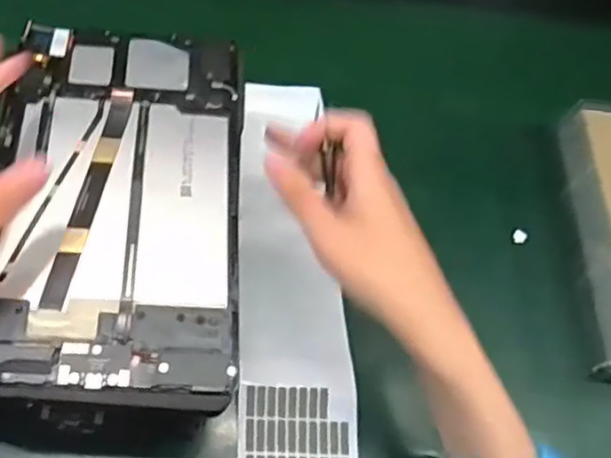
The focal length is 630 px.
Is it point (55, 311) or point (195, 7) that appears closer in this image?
point (55, 311)

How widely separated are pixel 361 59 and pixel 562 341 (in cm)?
31.9

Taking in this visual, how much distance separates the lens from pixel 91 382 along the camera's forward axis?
0.32m

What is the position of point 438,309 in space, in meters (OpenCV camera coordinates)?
(0.068, 0.041, 0.353)

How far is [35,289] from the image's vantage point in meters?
0.34

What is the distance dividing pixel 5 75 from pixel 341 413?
1.007 ft

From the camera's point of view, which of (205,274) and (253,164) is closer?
(205,274)

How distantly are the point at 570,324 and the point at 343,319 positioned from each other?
0.18m

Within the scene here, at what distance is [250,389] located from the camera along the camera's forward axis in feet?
1.42

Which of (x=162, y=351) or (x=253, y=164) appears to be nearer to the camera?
(x=162, y=351)

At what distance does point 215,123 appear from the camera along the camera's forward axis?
40.4 cm

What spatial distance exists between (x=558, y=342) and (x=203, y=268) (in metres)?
0.30

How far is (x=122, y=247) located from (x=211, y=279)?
5.5cm

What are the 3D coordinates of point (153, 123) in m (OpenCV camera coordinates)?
(-0.099, -0.068, 0.393)

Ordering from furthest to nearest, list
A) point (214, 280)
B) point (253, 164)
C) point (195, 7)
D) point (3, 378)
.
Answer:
1. point (195, 7)
2. point (253, 164)
3. point (214, 280)
4. point (3, 378)

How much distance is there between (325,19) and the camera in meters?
0.65

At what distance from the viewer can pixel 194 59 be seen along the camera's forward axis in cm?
41.8

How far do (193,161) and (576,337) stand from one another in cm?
32.5

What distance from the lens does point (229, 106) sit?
40.9 cm

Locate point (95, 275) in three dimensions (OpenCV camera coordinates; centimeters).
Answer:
(-11.9, 2.7, 34.5)

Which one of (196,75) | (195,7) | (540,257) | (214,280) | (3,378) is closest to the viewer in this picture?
(3,378)

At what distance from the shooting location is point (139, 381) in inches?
12.88

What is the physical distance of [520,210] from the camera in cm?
55.1
